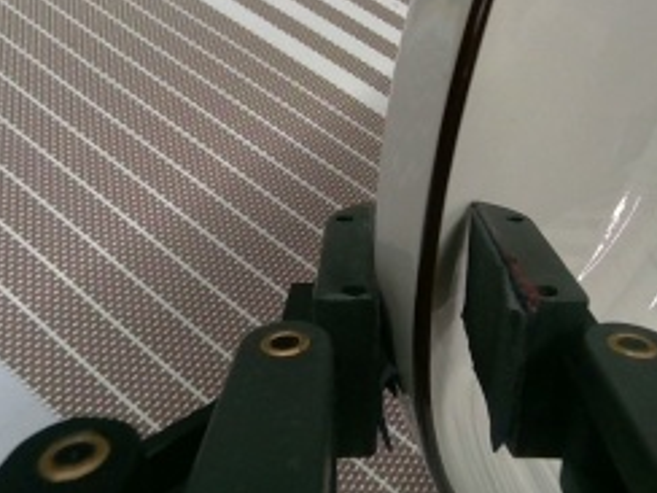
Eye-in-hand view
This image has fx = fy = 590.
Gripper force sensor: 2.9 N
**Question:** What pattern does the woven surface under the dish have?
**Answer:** It has thin pale stripes running across a brown and white woven texture.

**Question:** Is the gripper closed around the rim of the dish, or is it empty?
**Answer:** Closed around the rim

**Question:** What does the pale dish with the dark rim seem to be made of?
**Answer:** It seems to be made of glazed ceramic.

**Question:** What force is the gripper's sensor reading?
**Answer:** 2.9 N

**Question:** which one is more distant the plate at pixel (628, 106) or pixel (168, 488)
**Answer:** The plate at pixel (628, 106) is the more distant one.

